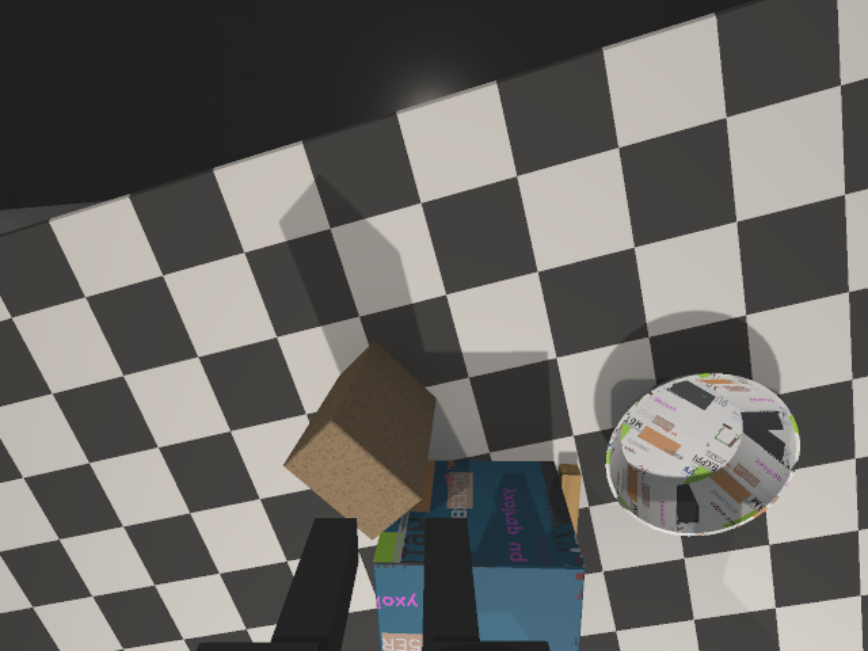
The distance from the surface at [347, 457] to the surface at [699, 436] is 23.3 cm.
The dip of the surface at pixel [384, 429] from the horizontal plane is 90°.
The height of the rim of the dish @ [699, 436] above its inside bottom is 2.9 cm.
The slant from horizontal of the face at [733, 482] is 61°.
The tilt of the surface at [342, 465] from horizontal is 0°.
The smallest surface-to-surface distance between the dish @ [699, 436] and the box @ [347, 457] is 10.5 cm.
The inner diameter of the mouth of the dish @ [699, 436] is 10.6 cm.
